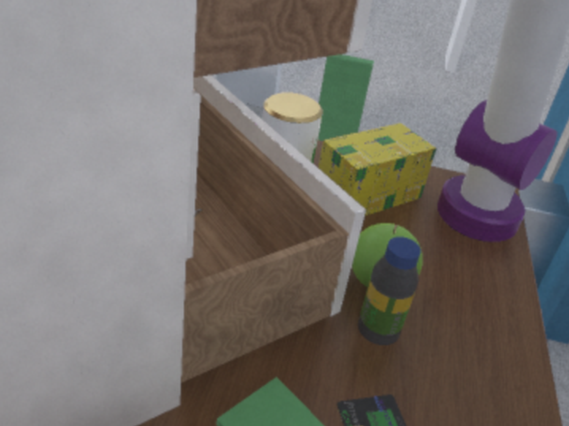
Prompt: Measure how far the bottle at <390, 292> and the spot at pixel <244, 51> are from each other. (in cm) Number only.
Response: 28.3

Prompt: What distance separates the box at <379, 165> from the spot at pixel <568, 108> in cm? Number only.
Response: 145.2

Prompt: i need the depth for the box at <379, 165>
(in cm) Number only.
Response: 70.0

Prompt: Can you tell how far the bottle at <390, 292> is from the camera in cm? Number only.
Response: 54.1

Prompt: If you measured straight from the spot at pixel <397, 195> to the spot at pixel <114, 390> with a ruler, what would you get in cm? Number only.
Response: 44.2

